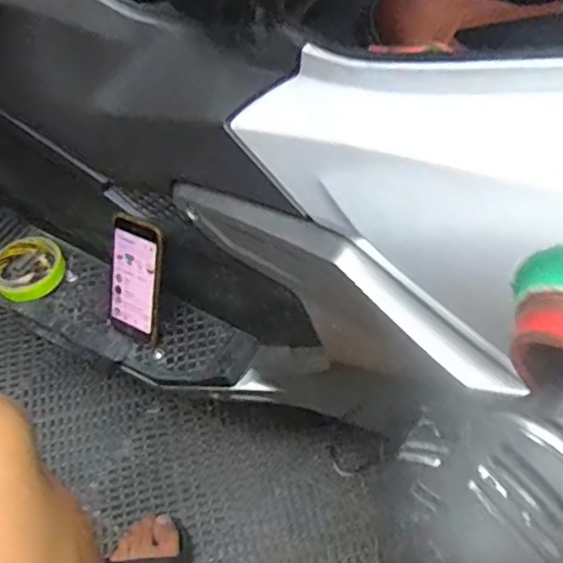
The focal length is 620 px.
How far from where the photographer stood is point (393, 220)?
0.384m

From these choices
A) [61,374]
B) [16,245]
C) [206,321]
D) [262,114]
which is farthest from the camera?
[61,374]

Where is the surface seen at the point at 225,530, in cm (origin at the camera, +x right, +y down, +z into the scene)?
(-7.5, 33.6, 83.6)

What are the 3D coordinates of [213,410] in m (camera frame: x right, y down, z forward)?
(-0.101, 0.193, 0.924)

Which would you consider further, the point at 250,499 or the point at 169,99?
the point at 250,499

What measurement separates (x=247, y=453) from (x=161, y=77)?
1.785 feet

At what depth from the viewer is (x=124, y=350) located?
0.674 meters

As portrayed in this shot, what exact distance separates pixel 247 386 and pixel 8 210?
38.1 cm

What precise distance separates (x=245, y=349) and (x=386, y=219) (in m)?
0.297

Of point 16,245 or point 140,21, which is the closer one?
point 140,21

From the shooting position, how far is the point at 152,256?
0.627 metres

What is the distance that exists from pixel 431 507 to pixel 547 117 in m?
0.194

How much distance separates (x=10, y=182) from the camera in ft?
2.480

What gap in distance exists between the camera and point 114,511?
0.851 m

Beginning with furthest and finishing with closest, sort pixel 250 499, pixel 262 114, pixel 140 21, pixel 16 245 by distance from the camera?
pixel 250 499 → pixel 16 245 → pixel 140 21 → pixel 262 114

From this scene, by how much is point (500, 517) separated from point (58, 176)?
28.14 inches

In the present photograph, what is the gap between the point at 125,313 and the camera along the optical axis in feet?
2.203

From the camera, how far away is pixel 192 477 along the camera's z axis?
0.878 m

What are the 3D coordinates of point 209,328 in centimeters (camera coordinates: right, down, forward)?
(-7.8, 5.2, 67.6)

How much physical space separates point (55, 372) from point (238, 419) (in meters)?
0.299

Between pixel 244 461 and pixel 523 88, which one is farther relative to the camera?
pixel 244 461

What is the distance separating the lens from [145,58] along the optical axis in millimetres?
553

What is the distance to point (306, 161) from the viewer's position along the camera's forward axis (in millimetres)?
403
